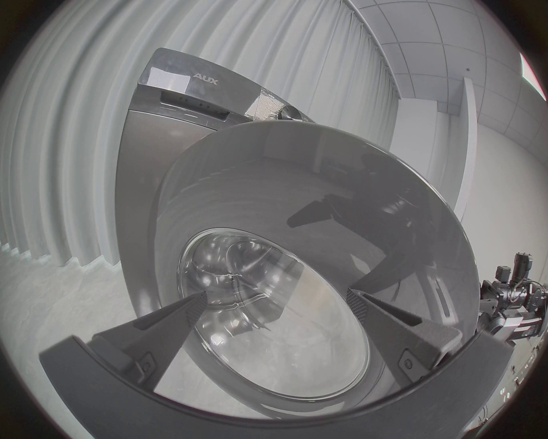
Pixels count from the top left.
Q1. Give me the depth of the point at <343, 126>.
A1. The depth is 113.5 cm.

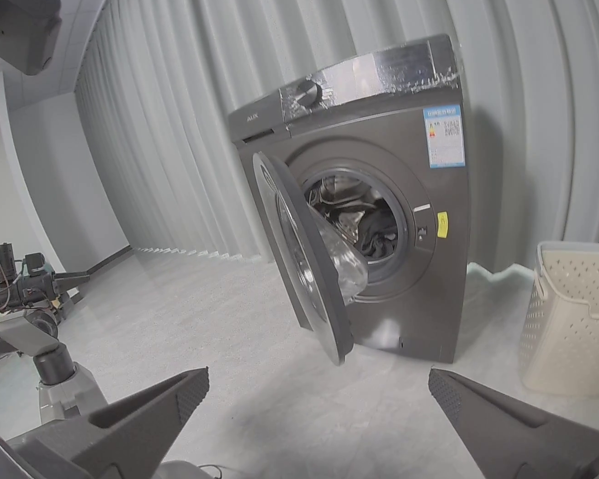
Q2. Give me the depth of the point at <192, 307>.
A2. The depth is 138.2 cm.

